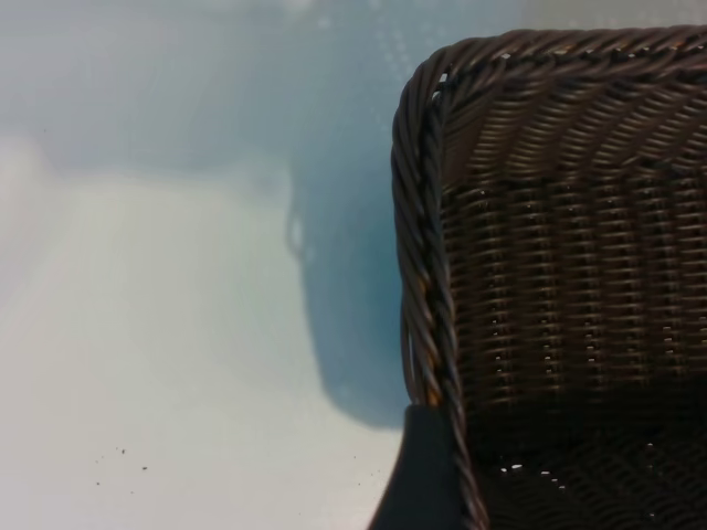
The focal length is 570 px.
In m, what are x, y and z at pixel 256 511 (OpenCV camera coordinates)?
(-0.071, 0.180, 0.394)

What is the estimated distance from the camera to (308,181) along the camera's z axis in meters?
0.426

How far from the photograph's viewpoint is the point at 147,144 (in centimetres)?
40.6

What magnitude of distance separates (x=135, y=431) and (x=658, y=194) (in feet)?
1.379

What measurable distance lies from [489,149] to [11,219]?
32.7cm

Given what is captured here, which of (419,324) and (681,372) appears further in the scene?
(681,372)

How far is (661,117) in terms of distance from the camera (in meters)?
0.395

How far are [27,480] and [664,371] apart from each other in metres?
0.454

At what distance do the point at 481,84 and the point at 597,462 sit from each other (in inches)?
10.89

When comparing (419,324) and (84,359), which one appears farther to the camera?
(84,359)

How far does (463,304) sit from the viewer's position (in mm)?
417

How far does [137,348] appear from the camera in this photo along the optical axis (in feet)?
1.281

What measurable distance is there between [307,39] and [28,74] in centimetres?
19.6

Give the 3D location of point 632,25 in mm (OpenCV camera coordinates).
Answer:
(233, -193, 494)

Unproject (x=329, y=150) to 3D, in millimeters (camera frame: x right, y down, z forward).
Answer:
(-23, -75, 432)

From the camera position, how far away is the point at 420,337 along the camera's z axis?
26.5cm

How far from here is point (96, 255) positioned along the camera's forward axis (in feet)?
1.284

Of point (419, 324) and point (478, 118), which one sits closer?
point (419, 324)

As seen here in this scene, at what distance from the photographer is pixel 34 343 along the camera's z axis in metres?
0.378

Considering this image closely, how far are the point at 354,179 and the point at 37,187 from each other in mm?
218

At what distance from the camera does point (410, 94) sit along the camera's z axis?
28.9cm
